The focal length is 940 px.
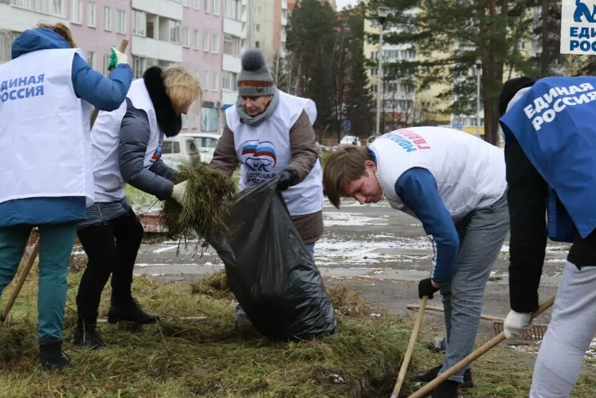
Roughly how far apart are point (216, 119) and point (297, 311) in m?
51.0

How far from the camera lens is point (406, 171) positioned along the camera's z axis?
369cm

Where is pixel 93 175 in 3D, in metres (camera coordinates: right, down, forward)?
(-0.94, -0.11, 4.29)

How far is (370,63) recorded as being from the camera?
38.1m

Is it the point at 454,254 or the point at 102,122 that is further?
the point at 102,122

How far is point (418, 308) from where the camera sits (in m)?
5.93

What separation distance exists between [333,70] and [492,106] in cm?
4333

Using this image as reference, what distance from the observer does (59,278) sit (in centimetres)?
397

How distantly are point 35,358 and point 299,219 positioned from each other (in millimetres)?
1593

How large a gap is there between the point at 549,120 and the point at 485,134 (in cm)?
3375

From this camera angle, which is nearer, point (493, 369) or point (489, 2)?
point (493, 369)

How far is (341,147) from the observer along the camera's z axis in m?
3.87

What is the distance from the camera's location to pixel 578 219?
9.82 ft

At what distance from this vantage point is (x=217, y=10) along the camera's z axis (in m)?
55.0

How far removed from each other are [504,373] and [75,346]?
2.14 m

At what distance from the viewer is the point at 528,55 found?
37.4 meters

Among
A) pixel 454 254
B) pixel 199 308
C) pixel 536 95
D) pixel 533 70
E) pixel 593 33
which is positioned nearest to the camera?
pixel 536 95

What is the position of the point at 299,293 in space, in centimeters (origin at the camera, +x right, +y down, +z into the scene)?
(1, 46, 453)

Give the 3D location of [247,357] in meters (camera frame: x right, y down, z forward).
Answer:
(-0.23, 0.72, 4.28)

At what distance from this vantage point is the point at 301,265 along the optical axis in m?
4.60

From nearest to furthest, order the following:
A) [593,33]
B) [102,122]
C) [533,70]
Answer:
[102,122] < [593,33] < [533,70]

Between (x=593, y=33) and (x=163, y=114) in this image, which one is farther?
(x=593, y=33)

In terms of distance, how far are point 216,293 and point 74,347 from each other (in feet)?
7.43
